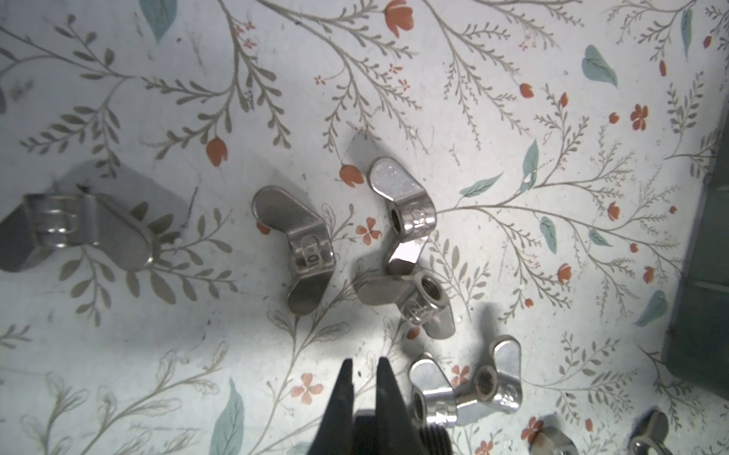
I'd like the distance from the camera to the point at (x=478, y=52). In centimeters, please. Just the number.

13

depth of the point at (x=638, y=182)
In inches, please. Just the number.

7

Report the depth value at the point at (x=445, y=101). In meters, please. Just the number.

0.13

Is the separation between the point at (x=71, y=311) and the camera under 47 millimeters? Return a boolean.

False

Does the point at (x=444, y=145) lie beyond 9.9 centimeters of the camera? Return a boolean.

True

